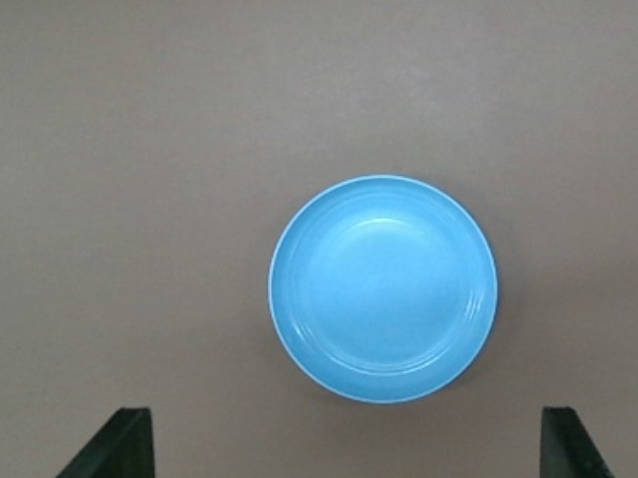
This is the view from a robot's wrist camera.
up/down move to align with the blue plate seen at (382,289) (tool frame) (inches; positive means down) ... 3
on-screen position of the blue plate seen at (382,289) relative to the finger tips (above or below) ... above
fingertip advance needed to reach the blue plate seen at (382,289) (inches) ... 16
